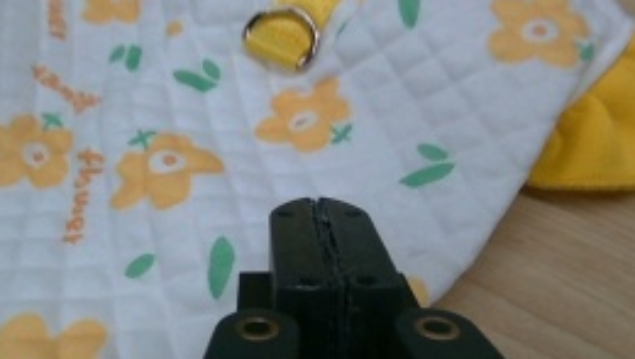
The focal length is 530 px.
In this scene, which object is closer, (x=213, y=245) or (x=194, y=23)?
(x=213, y=245)

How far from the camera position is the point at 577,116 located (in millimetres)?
153

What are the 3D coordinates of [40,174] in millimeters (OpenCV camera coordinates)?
(-80, -2, 147)

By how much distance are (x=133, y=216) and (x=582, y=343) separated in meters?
0.11

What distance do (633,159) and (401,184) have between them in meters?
0.06

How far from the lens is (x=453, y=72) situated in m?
0.15

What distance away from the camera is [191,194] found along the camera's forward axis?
0.445 ft

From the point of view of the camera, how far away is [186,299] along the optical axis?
11.9 cm

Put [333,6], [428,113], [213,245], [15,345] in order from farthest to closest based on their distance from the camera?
[333,6] > [428,113] > [213,245] > [15,345]

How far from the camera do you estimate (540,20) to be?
0.517ft

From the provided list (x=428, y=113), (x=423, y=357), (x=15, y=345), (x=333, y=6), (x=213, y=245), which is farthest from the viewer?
(x=333, y=6)

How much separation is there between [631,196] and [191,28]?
14.0cm

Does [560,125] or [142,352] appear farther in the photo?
[560,125]

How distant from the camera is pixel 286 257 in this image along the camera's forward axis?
0.08m

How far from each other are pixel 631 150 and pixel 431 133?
5.5 cm

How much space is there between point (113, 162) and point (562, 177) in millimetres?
122

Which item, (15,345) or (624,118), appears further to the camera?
(624,118)

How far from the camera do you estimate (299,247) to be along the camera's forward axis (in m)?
0.09

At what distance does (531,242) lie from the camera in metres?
0.14

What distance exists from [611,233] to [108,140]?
5.45 inches

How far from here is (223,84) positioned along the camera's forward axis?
0.17 m

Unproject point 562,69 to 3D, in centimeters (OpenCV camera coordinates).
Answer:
(6.5, -2.9, 15.0)

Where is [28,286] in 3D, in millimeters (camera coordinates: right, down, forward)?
(-68, 25, 118)
